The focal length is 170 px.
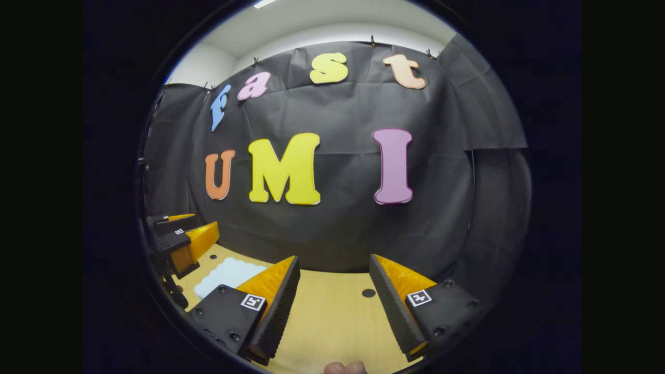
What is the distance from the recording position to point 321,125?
647mm

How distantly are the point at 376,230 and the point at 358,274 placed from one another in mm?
268

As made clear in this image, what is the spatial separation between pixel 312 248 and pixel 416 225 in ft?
1.57

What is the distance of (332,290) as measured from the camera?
62.8cm

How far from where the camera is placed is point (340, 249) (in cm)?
73.3

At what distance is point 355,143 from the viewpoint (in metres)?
0.64

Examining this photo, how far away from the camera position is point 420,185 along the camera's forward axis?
25.04 inches

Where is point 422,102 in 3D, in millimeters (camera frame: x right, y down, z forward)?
(422, -517, 559)

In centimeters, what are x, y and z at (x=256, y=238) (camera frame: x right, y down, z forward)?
(-38.1, 21.0, 82.5)

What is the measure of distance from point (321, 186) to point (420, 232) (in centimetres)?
49.1

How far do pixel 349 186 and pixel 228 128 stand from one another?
80.2 cm

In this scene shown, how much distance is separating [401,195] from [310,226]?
16.05 inches

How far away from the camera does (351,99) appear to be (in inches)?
24.01

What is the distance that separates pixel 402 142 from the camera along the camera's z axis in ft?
1.97

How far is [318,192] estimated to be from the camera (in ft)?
2.28

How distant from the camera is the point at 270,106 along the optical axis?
0.69m

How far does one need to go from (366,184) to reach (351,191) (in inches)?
2.63

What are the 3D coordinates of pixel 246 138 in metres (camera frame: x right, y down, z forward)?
(-0.425, -0.376, 0.748)
